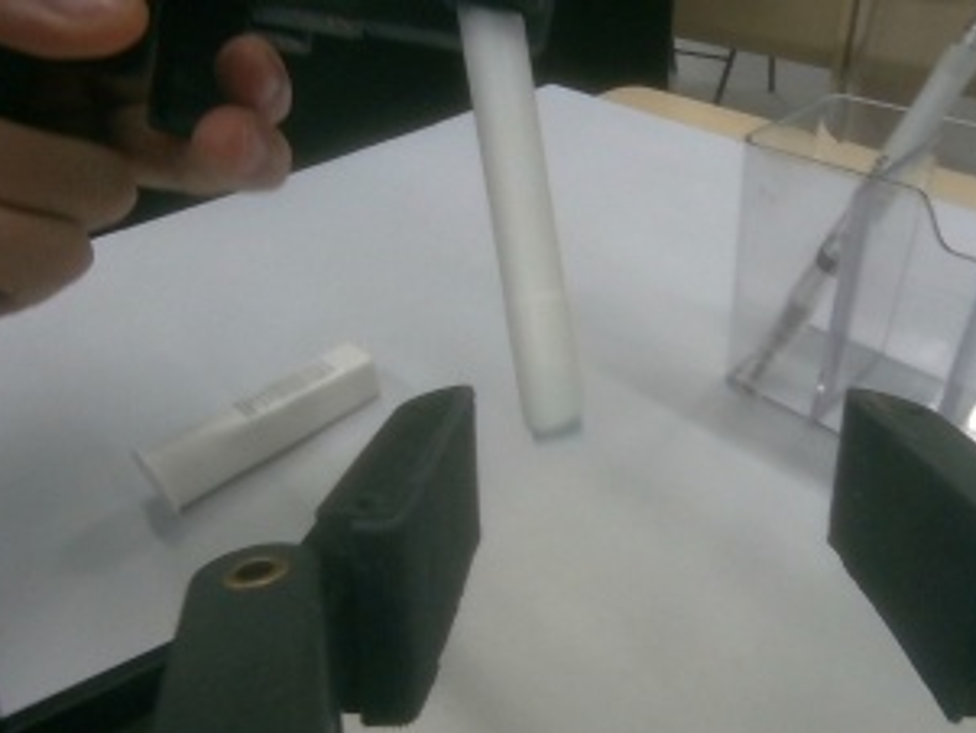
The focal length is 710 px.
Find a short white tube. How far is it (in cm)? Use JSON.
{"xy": [254, 423], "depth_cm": 25.8}
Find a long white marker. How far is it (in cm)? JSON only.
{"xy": [523, 244], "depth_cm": 13.7}
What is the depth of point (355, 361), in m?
0.283
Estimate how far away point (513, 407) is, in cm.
28.7
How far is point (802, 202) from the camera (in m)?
0.225
